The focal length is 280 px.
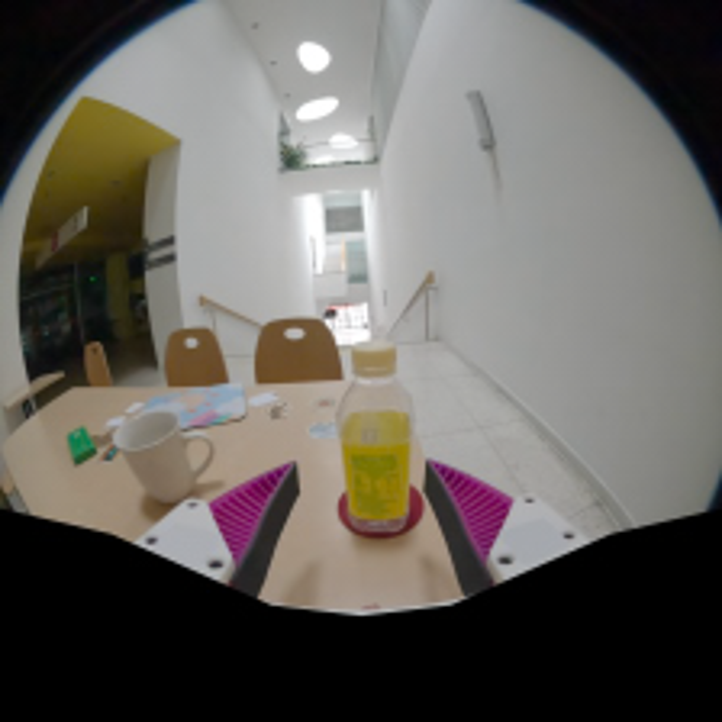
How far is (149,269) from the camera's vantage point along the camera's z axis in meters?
2.79

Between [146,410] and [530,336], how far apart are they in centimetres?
204.7

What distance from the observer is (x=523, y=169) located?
1296mm

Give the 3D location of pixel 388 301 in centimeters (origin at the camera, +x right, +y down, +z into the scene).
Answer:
(68.5, -149.3, 707.1)

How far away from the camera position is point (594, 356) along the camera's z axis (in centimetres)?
105.6

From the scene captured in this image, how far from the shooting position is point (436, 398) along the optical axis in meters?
2.25

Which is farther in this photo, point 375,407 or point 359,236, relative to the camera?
point 359,236

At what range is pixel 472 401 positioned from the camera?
212.9 centimetres

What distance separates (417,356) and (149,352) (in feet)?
16.98

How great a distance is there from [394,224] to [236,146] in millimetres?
3699

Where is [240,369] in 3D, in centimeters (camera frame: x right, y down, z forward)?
(-162.1, 12.1, 353.5)

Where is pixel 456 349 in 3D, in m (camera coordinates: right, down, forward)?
(1.119, -0.122, 3.216)

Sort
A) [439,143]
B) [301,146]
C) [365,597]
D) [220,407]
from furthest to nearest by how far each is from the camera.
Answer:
[301,146] > [439,143] > [220,407] > [365,597]

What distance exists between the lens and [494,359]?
225.8 cm

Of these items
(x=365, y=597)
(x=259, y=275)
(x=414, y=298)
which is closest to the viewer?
(x=365, y=597)

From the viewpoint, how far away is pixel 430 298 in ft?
12.88

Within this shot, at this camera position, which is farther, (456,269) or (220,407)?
(456,269)

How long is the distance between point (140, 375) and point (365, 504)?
15.358 feet

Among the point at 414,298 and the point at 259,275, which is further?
the point at 259,275

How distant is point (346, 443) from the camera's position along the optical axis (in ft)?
0.66

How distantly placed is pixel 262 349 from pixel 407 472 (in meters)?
1.01

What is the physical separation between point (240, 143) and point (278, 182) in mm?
2577

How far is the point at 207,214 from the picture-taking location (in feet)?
10.96
